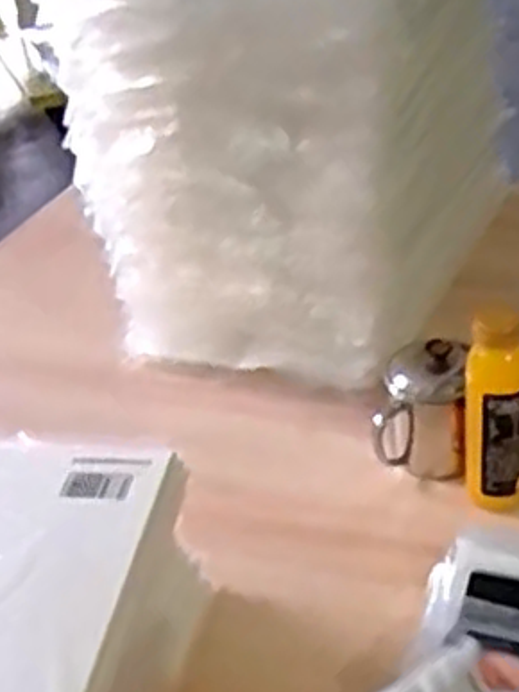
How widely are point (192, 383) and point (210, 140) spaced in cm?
29.9

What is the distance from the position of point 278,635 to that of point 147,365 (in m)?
0.397

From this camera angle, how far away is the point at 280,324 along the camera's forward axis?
1012 mm

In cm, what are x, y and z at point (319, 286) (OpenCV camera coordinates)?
(5.4, -5.2, 96.4)

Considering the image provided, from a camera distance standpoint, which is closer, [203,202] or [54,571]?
[54,571]

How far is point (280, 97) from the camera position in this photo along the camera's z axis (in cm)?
84.8

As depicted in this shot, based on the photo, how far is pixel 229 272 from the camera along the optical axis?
0.998 meters

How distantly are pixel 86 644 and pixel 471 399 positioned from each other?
14.60 inches

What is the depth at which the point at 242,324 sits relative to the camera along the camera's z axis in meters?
1.029

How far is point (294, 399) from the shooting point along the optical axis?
3.433 feet

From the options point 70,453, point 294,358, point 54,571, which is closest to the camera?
point 54,571

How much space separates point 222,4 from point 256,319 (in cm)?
31.1

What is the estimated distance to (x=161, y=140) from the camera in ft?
2.973

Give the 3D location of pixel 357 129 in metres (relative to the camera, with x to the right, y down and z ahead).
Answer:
(0.078, -0.170, 0.859)

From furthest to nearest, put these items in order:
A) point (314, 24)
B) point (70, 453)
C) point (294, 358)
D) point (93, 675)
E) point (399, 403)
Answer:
point (294, 358), point (399, 403), point (314, 24), point (70, 453), point (93, 675)

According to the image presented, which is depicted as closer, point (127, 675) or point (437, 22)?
point (127, 675)

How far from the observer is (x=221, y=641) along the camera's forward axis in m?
0.799

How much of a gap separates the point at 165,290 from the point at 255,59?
0.283 m

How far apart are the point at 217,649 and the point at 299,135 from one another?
1.339ft

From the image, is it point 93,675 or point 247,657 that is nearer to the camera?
point 93,675

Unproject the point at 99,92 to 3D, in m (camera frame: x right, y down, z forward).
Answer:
(-0.127, -0.203, 0.895)

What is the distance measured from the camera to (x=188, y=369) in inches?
43.12

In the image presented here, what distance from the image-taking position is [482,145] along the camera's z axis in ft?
3.825
